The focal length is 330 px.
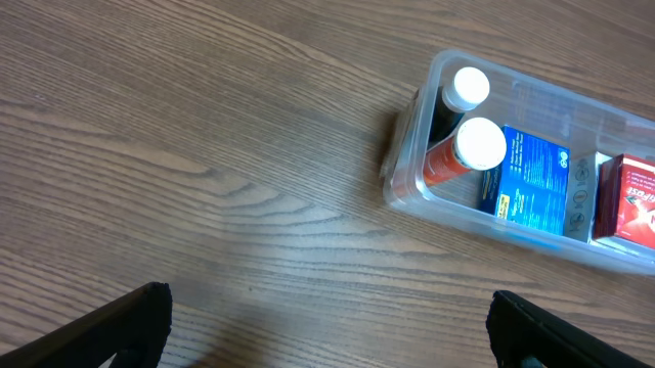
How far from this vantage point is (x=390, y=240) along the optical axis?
332mm

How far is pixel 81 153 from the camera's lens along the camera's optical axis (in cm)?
29.2

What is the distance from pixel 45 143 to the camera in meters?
0.287

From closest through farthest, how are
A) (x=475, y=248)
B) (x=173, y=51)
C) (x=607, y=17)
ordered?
(x=173, y=51), (x=475, y=248), (x=607, y=17)

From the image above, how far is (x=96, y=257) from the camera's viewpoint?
0.915ft

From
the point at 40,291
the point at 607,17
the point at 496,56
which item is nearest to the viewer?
the point at 40,291

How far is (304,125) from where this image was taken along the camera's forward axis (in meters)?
0.337

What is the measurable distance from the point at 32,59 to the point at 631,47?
2.318 ft

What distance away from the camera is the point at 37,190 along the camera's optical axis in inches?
11.00

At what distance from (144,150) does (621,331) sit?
53.4 cm

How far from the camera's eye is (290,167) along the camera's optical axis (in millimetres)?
326

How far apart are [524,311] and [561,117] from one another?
304mm

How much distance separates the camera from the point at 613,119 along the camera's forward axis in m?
0.297

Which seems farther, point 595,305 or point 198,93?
point 595,305

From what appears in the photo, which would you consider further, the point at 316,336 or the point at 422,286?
the point at 422,286

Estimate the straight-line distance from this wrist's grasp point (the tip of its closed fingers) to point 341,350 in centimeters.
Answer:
24.0

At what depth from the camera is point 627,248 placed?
0.314 m

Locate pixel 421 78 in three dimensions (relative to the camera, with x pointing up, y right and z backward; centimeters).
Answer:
(12.1, 10.4, -37.6)

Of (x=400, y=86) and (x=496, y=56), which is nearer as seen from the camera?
(x=400, y=86)

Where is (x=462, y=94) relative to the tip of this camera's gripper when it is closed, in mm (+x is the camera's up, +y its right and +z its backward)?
(100, 99, -148)

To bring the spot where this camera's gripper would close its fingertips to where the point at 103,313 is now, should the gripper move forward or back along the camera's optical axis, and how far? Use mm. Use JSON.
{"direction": "back", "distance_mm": 24}

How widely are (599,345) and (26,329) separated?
0.361 metres

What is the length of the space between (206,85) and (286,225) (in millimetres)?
158

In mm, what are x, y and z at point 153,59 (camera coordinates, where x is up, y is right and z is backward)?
(122, -171, -319)

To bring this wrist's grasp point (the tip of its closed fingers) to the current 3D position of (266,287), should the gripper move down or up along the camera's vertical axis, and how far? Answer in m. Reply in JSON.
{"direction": "down", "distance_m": 0.059}

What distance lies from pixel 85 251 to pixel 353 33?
13.27 inches

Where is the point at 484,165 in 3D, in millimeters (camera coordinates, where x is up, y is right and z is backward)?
(13, 97, -207)
